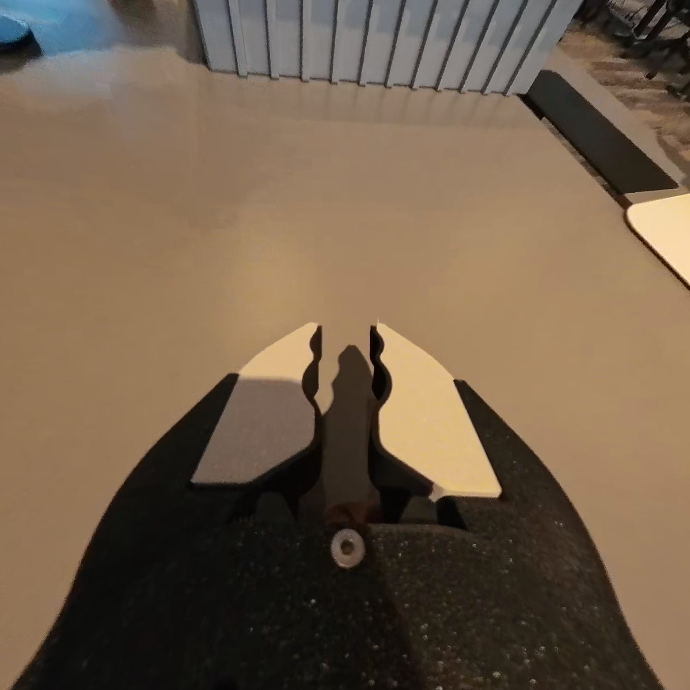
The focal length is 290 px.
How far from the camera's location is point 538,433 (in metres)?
0.17

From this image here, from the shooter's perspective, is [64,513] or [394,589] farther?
[64,513]

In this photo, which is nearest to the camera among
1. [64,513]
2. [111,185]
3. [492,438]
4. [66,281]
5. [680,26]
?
[492,438]

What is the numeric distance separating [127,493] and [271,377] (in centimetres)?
4.4

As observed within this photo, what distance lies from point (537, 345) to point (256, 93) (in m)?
0.35

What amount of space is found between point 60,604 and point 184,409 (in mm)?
83

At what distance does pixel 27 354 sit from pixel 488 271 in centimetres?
29.6

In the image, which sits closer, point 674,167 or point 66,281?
point 66,281

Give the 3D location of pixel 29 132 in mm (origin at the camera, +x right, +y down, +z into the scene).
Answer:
(-240, -161, 220)

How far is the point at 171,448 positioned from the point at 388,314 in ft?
0.50

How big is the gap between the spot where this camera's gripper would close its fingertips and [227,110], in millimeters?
267

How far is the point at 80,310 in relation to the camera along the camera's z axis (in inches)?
6.54

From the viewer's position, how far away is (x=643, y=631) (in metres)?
0.14

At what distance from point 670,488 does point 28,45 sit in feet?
2.01

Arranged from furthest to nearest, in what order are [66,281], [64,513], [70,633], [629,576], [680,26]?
[680,26] > [66,281] > [629,576] > [64,513] > [70,633]

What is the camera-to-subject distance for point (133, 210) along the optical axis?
20.3cm

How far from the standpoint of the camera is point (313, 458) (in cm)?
7.2

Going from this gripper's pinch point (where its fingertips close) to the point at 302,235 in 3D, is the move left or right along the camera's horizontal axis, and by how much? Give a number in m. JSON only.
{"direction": "left", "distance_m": 0.033}

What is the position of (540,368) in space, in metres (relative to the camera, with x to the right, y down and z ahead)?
(0.132, 0.016, 0.195)

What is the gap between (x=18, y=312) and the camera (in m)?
0.16

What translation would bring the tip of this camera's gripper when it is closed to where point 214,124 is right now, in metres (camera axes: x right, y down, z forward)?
(-0.117, -0.188, 0.113)

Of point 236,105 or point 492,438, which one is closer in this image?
point 492,438

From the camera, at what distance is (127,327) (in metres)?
0.17

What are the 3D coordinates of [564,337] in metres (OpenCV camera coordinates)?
(0.159, -0.006, 0.210)

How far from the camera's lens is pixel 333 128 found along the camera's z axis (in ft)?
0.92

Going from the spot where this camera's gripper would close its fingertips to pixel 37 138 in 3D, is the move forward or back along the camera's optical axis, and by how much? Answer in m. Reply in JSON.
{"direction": "forward", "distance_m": 0.074}

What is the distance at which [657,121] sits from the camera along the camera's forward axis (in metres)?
2.29
